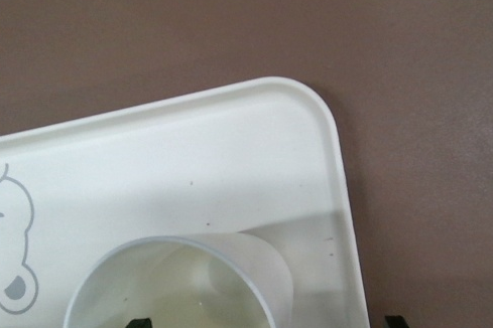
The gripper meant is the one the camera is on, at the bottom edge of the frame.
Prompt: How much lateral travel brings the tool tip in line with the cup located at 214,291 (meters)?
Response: It comes to 0.03m to the left.

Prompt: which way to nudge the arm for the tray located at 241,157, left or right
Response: The answer is left.

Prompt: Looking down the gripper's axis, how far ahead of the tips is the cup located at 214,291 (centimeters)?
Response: Roughly 4cm ahead of the tips.

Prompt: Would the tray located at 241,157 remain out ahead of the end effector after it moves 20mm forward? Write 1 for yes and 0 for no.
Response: 1

